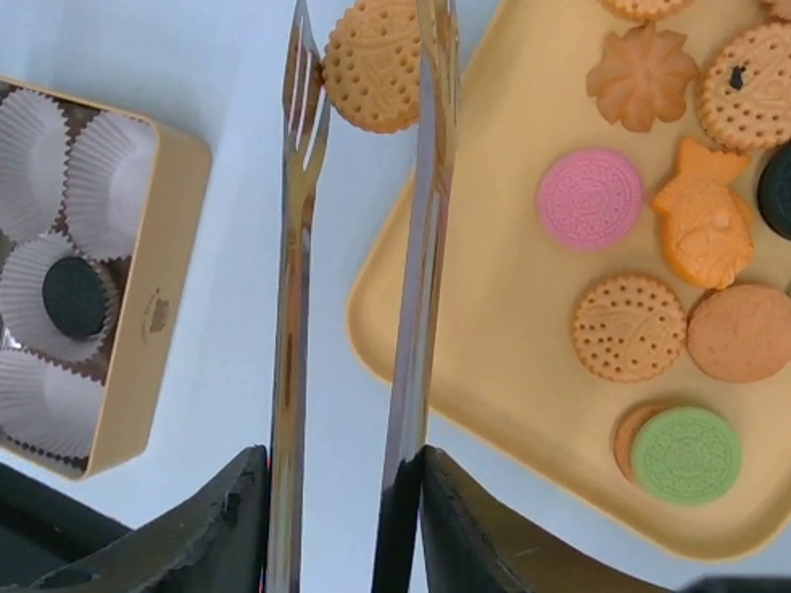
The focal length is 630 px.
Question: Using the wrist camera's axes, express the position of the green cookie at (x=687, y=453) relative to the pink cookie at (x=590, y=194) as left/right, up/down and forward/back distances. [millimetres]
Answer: 40 millimeters to the right; 114 millimeters down; 5 millimeters back

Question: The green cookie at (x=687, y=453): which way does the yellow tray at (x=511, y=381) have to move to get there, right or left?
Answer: right

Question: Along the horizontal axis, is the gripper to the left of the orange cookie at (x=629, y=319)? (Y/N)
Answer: Y

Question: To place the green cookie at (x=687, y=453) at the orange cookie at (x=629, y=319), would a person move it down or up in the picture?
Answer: up

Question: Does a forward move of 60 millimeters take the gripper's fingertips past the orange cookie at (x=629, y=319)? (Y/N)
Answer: N

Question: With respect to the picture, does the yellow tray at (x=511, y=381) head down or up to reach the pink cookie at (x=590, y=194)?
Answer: up

